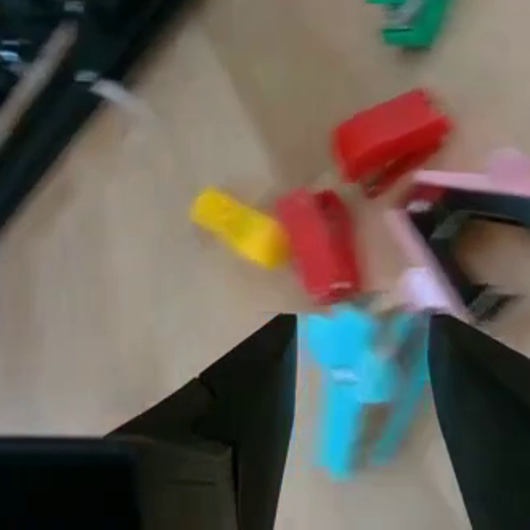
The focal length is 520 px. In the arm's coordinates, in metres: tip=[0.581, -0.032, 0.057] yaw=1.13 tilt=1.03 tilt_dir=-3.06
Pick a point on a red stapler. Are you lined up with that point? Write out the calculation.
Red stapler: pixel (392, 135)
Where the gripper would land if lowered straight down: (471, 382)
Gap right in the picture ≈ -0.005 m
Gap up in the picture ≈ 0.076 m
Picture right, in the arm's axes = (cos(yaw), sin(yaw)) = (cos(1.13), sin(1.13)) = (0.427, 0.904)
Picture up, in the arm's axes = (-sin(yaw), cos(yaw)) = (-0.904, 0.427)
Move = gap right · picture right + gap up · picture up = -0.005 · (0.427, 0.904) + 0.076 · (-0.904, 0.427) = (-0.071, 0.028) m
Target = tip + move = (0.581, -0.032) + (-0.071, 0.028) = (0.510, -0.004) m
Distance to move = √((-0.071)² + 0.028²) = 0.076 m
Lined up (within 0.02 m)? 0.076 ≥ 0.02, so no
